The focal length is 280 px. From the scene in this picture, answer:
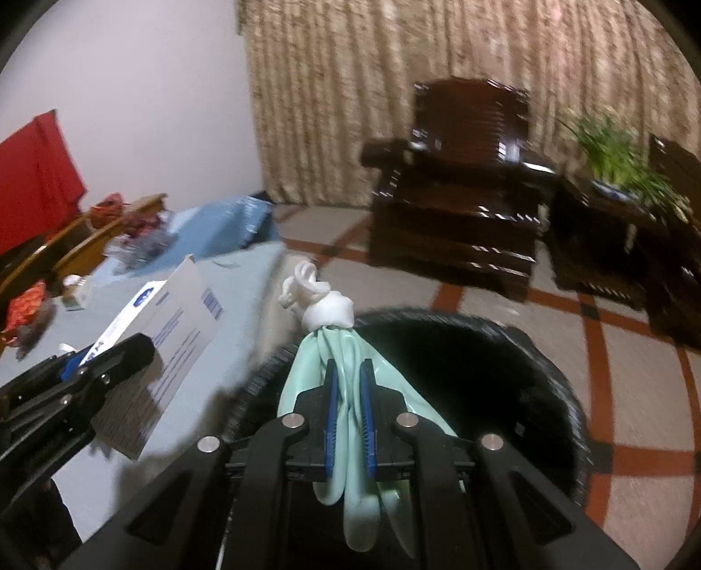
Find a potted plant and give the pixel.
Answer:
[617, 156]

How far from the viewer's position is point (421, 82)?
52.07 inches

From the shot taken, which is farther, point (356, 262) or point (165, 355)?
point (356, 262)

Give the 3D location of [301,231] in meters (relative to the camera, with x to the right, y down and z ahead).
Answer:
(-0.346, -0.380, 1.924)

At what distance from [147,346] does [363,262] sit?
137.3 cm

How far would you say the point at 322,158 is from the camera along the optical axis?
2.129 meters

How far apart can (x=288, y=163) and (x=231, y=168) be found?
1.726ft

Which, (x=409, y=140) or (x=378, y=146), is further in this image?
(x=409, y=140)

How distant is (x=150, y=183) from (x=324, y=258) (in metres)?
1.427

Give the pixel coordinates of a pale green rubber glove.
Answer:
(335,349)

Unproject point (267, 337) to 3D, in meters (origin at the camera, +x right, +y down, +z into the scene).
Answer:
(-0.112, 0.070, 0.357)

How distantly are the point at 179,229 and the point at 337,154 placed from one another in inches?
62.33

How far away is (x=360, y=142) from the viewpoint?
75.90 inches

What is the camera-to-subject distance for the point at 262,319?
37.0cm

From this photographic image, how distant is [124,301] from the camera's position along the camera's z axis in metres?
0.465

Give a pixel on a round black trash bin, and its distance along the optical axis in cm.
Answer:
(550, 372), 21.1 cm

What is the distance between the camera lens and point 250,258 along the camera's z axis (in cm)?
46.3

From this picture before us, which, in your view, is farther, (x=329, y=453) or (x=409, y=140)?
(x=409, y=140)

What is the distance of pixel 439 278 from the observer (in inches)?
50.10

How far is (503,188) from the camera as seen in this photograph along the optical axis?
1.335m
